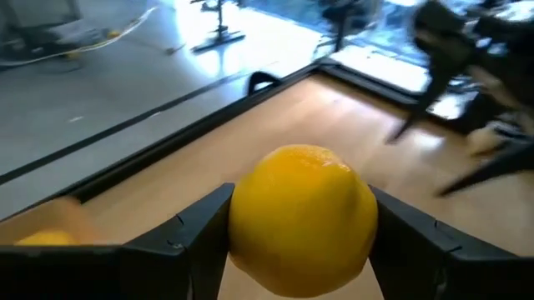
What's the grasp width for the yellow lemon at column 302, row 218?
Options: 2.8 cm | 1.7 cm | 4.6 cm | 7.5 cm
4.6 cm
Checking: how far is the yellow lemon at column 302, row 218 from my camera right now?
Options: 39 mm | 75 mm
75 mm
